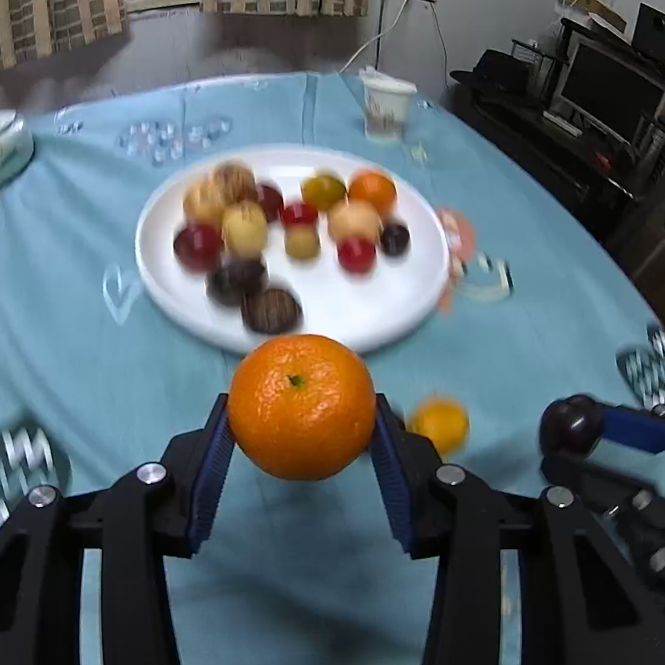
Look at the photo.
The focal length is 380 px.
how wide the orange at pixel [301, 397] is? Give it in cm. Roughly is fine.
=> about 4 centimeters
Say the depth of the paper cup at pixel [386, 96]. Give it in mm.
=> about 417 millimeters
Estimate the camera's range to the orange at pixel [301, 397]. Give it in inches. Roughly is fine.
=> about 4 inches
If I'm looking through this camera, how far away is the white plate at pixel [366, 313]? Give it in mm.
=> about 277 millimeters
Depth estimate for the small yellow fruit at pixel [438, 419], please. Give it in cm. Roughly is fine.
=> about 20 centimeters
